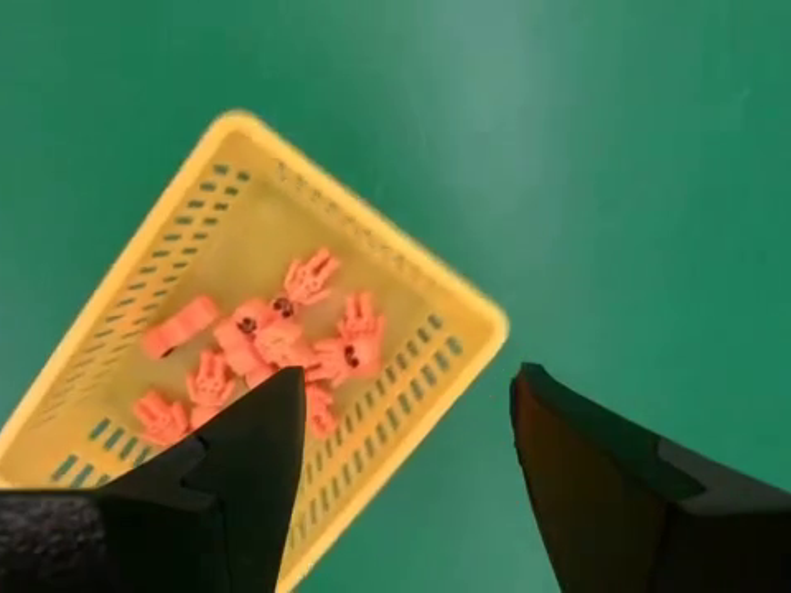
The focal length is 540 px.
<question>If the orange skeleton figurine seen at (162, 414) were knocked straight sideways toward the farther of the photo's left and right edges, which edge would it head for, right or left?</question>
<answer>Right.</answer>
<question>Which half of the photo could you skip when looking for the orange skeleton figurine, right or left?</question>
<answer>Right.</answer>
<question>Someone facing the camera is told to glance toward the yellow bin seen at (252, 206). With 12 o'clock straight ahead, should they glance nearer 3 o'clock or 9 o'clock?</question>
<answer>3 o'clock.</answer>
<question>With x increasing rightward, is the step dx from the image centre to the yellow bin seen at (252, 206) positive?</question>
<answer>No.</answer>
